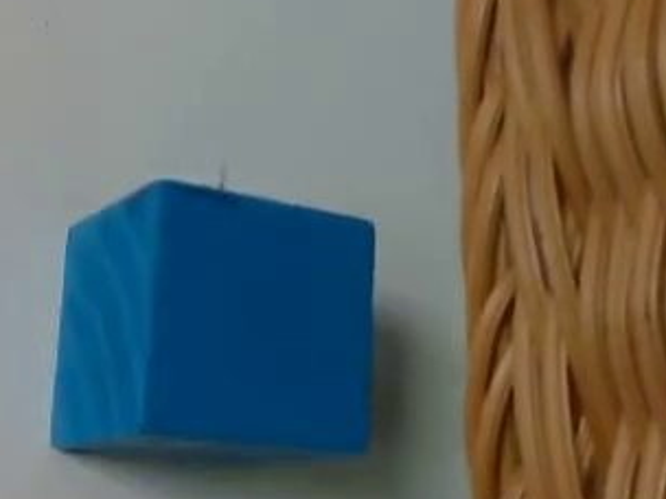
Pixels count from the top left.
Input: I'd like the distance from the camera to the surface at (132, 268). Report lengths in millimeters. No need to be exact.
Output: 270 millimetres
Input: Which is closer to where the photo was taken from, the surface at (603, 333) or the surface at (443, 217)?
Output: the surface at (603, 333)
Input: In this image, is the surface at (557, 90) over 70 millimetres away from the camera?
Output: yes
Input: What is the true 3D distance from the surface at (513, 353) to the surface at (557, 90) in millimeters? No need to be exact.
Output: 25 millimetres
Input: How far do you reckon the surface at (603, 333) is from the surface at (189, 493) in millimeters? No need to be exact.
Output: 209 millimetres
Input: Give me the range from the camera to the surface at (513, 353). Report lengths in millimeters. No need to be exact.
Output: 126 millimetres
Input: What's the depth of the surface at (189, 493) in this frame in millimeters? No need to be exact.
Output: 315 millimetres
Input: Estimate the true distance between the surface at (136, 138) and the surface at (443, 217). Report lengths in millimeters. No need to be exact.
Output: 92 millimetres
